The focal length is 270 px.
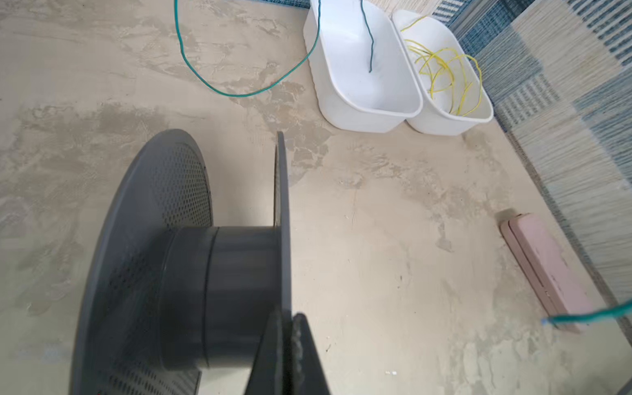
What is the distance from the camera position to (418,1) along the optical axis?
2.083 ft

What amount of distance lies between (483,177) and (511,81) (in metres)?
0.29

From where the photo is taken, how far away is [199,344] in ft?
0.42

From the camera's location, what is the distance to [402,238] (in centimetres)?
40.5

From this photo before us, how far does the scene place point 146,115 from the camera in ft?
1.00

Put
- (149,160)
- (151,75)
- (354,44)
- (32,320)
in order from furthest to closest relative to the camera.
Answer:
(354,44), (151,75), (32,320), (149,160)

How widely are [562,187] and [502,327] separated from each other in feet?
1.22

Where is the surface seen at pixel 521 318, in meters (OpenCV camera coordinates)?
(0.296, 0.162, 0.447)

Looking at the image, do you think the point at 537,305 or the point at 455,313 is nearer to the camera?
the point at 455,313

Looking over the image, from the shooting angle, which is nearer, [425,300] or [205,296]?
[205,296]

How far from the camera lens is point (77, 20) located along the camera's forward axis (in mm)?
309

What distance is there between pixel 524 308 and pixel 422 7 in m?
0.62

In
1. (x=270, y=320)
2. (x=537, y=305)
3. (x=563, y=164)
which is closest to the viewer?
(x=270, y=320)

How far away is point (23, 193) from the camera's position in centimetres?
23.1

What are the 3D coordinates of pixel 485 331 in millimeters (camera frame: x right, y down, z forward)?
(225, 166, 409)

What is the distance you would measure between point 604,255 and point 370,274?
0.53 metres

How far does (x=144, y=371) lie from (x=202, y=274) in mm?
41

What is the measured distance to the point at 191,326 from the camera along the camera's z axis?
0.411ft

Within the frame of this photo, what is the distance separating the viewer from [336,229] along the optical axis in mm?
363

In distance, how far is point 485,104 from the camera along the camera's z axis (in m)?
0.52

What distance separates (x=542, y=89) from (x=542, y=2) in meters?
0.17

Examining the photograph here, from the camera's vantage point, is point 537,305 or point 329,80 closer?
point 329,80

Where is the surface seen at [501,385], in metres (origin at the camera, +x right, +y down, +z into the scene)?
(0.228, 0.217, 0.387)
